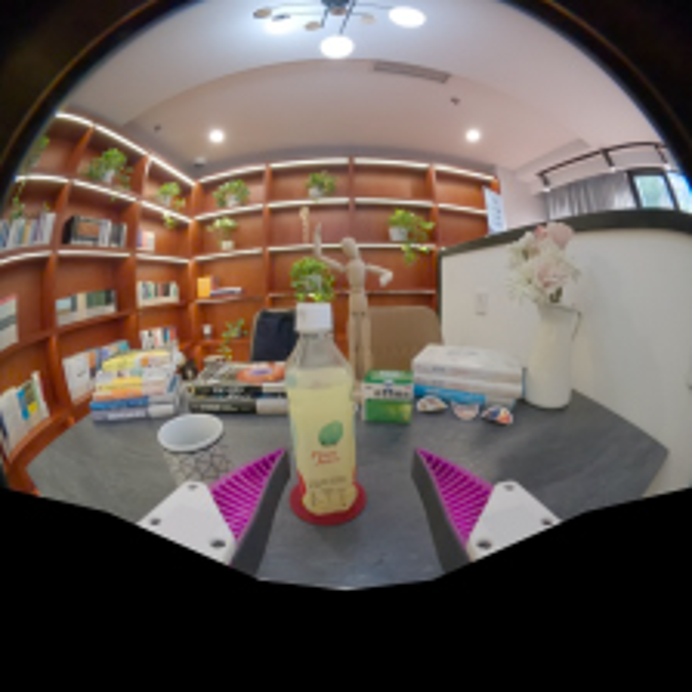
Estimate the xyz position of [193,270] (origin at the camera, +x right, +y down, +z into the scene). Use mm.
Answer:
(-1492, -716, 2228)

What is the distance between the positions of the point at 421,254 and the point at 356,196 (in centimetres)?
85.5

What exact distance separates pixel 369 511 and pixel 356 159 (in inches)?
107.91

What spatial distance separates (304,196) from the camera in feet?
7.462

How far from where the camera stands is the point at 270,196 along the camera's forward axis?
7.316 ft

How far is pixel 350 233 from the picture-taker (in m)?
2.396

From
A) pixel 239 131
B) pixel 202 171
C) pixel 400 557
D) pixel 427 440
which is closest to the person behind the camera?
pixel 400 557

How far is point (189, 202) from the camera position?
2.063 meters

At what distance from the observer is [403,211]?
2188 mm

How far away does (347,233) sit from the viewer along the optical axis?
2.399 meters

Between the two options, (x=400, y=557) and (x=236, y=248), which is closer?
(x=400, y=557)

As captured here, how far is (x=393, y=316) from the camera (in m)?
1.177

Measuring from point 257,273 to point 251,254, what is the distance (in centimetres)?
19.6

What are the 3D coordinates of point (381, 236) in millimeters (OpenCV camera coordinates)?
(323, -1034, 2427)

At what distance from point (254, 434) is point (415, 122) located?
259.2 centimetres

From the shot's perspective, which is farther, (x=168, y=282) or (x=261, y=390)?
(x=168, y=282)

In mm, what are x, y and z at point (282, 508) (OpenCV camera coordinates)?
(-73, 183, 256)

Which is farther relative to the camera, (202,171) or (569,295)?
(202,171)

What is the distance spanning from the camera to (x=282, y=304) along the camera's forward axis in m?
2.482

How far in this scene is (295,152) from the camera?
2.106m

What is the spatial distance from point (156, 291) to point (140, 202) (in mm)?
808

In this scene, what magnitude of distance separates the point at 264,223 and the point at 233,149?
0.898 m

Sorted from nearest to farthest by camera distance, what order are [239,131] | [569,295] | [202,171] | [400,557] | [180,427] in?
[400,557], [180,427], [569,295], [239,131], [202,171]
